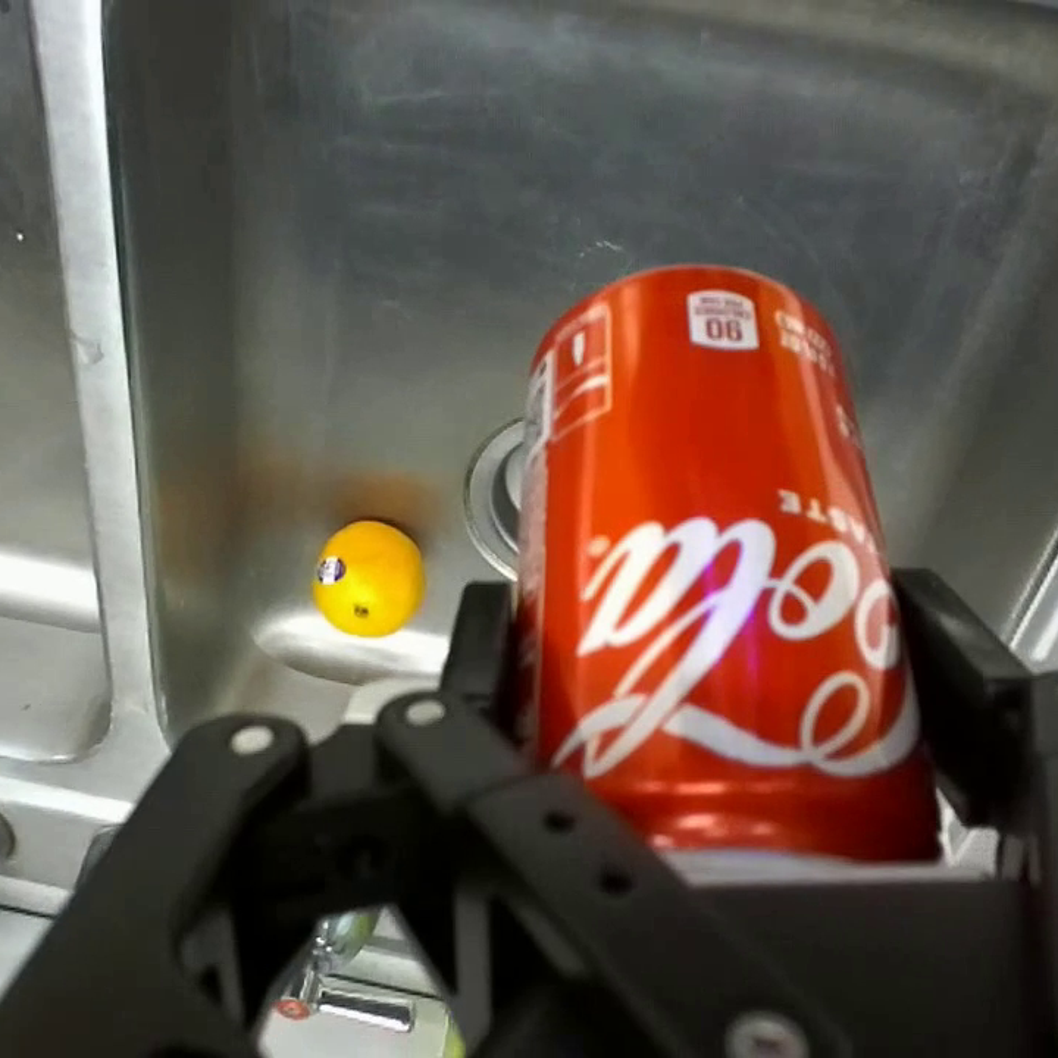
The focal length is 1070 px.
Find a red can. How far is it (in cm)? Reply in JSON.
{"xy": [716, 559], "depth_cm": 13.7}
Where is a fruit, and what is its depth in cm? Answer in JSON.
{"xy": [373, 578], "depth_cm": 55.0}
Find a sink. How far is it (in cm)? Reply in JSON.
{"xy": [91, 382], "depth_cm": 41.5}
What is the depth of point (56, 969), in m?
0.085
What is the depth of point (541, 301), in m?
0.504
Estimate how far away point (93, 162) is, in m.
0.365
